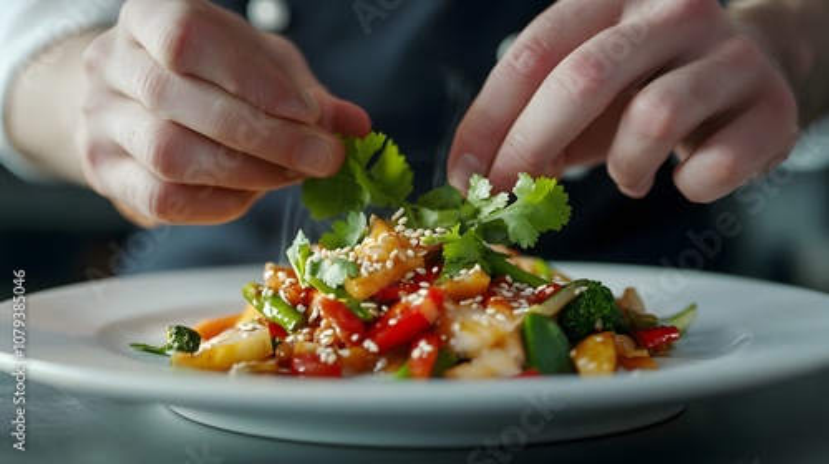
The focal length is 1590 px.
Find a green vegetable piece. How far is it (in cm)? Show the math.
Location: (174, 342)
Opposite edges: (130, 345), (201, 337)
Size in the image = √((201 - 130)² + (345 - 337)²) = 71 px
Physical size ≈ 2.4 cm
Depth = focal length · physical size / size in the image = 1590 · 2.4 / 71 = 53.7 cm
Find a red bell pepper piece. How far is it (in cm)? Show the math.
Location: (405, 320)
Opposite edges: (368, 345), (443, 295)
Size in the image = √((443 - 368)² + (345 - 295)²) = 90 px
Physical size ≈ 2.8 cm
Depth = focal length · physical size / size in the image = 1590 · 2.8 / 90 = 49.5 cm
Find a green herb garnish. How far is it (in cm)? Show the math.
Location: (431, 209)
Opposite edges: (302, 193), (561, 226)
Size in the image = √((561 - 302)² + (226 - 193)²) = 261 px
Physical size ≈ 9.0 cm
Depth = focal length · physical size / size in the image = 1590 · 9.0 / 261 = 54.8 cm
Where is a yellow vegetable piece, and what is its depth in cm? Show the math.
Location: (227, 348)
Opposite edges: (171, 363), (269, 337)
Size in the image = √((269 - 171)² + (363 - 337)²) = 101 px
Physical size ≈ 3.2 cm
Depth = focal length · physical size / size in the image = 1590 · 3.2 / 101 = 50.4 cm
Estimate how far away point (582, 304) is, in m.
0.516
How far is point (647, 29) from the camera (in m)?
0.541
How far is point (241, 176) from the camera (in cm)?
56.6
